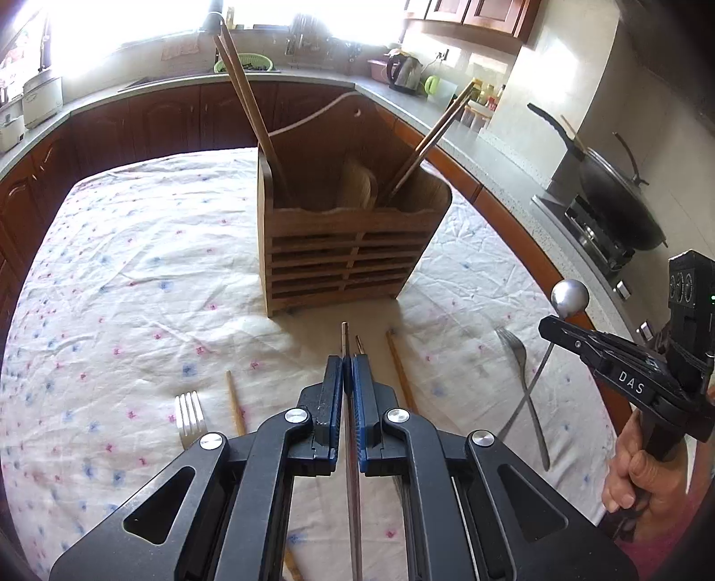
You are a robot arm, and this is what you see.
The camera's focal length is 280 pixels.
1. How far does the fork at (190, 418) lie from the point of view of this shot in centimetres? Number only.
17.2
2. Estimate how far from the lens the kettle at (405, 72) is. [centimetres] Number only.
106.9
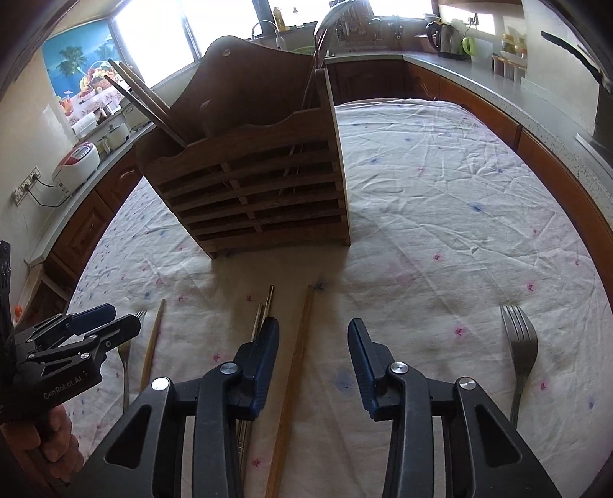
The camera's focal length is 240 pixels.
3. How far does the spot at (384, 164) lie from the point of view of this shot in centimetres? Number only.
25.8
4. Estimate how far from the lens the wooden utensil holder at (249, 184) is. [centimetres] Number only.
15.5
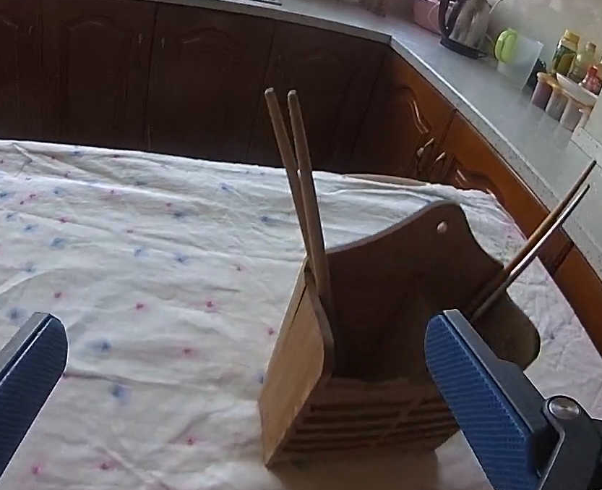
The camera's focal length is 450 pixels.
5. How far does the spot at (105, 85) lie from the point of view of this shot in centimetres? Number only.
122.8
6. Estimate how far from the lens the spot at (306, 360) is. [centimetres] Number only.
22.7
